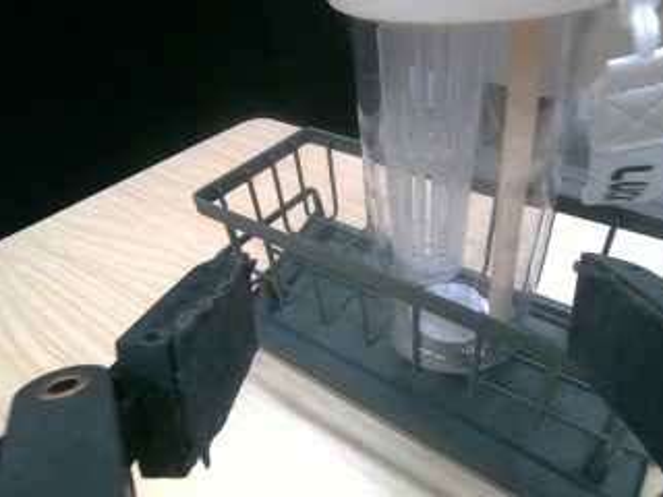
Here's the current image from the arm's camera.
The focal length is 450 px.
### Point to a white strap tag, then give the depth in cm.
(635,125), 12.6 cm

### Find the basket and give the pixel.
(347,311)

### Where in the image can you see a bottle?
(460,195)

